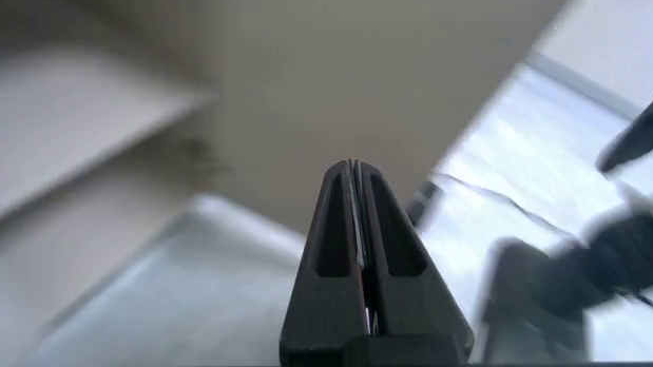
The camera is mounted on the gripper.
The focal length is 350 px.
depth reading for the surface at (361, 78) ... 449 mm
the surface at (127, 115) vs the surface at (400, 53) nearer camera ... the surface at (400, 53)
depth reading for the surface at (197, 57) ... 537 mm
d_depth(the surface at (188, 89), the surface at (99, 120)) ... 92 mm
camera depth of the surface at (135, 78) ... 543 mm
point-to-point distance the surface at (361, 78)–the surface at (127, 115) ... 337 mm
